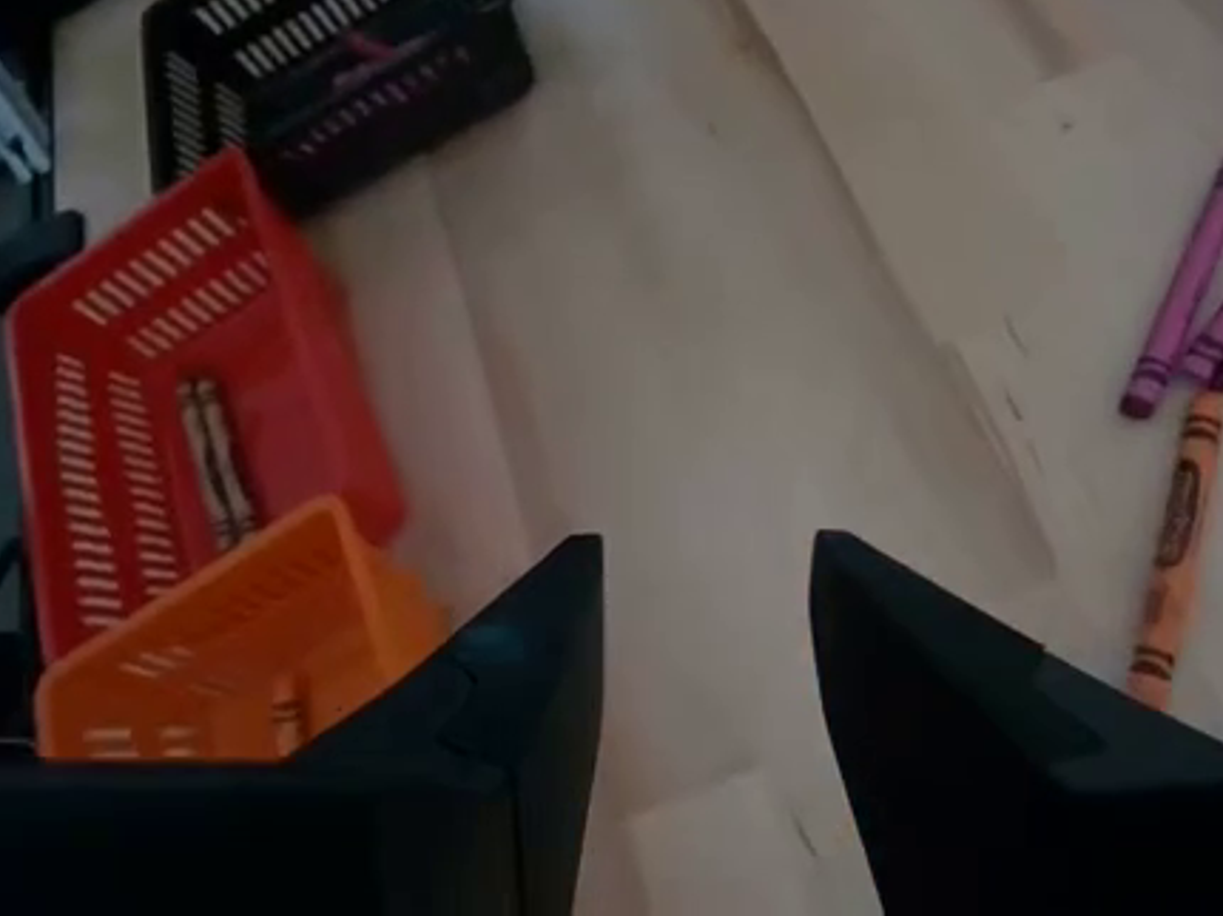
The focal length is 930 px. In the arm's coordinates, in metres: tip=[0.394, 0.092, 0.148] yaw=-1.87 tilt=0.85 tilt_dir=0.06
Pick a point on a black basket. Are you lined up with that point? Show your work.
Black basket: pixel (334, 46)
Where the gripper would land if lowered vertically: (879, 711)
Error right in the image ≈ -0.204 m
Error up in the image ≈ 0.289 m
Image right, in the arm's axes = (cos(yaw), sin(yaw)) = (cos(-1.87), sin(-1.87)) = (-0.295, -0.956)
Image up, in the arm's axes = (-sin(yaw), cos(yaw)) = (0.956, -0.295)
Move = error right × image right + error up × image up = -0.204 × (-0.295, -0.956) + 0.289 × (0.956, -0.295) = (0.336, 0.110) m
Target = tip + move = (0.394, 0.092) + (0.336, 0.110) = (0.730, 0.202) m
Length of the move = √(0.336² + 0.110²) = 0.354 m
Lined up (within 0.02 m)? 0.354 ≥ 0.02, so no
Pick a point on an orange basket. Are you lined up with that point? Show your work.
Orange basket: pixel (263, 650)
Where the gripper would land if lowered vertically: (879, 711)
Error right in the image ≈ -0.187 m
Error up in the image ≈ 0.023 m
Image right, in the arm's axes = (cos(yaw), sin(yaw)) = (cos(-1.87), sin(-1.87)) = (-0.295, -0.956)
Image up, in the arm's axes = (-sin(yaw), cos(yaw)) = (0.956, -0.295)
Move = error right × image right + error up × image up = -0.187 × (-0.295, -0.956) + 0.023 × (0.956, -0.295) = (0.077, 0.172) m
Target = tip + move = (0.394, 0.092) + (0.077, 0.172) = (0.471, 0.264) m
Length of the move = √(0.077² + 0.172²) = 0.188 m
Lined up (within 0.02 m)? 0.188 ≥ 0.02, so no
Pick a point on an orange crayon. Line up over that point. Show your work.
Orange crayon: pixel (1204, 422)
Where the gripper would land if lowered vertically: (879, 711)
Error right in the image ≈ 0.089 m
Error up in the image ≈ 0.067 m
Image right, in the arm's axes = (cos(yaw), sin(yaw)) = (cos(-1.87), sin(-1.87)) = (-0.295, -0.956)
Image up, in the arm's axes = (-sin(yaw), cos(yaw)) = (0.956, -0.295)
Move = error right × image right + error up × image up = 0.089 × (-0.295, -0.956) + 0.067 × (0.956, -0.295) = (0.038, -0.105) m
Target = tip + move = (0.394, 0.092) + (0.038, -0.105) = (0.432, -0.013) m
Length of the move = √(0.038² + (-0.105)²) = 0.112 m
Lined up to begin with (within 0.02 m)? 0.112 ≥ 0.02, so no
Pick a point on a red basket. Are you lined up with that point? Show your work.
Red basket: pixel (200, 294)
Where the gripper would land if lowered vertically: (879, 711)
Error right in the image ≈ -0.239 m
Error up in the image ≈ 0.162 m
Image right, in the arm's axes = (cos(yaw), sin(yaw)) = (cos(-1.87), sin(-1.87)) = (-0.295, -0.956)
Image up, in the arm's axes = (-sin(yaw), cos(yaw)) = (0.956, -0.295)
Move = error right × image right + error up × image up = -0.239 × (-0.295, -0.956) + 0.162 × (0.956, -0.295) = (0.225, 0.181) m
Target = tip + move = (0.394, 0.092) + (0.225, 0.181) = (0.619, 0.273) m
Length of the move = √(0.225² + 0.181²) = 0.289 m
Lined up (within 0.02 m)? 0.289 ≥ 0.02, so no
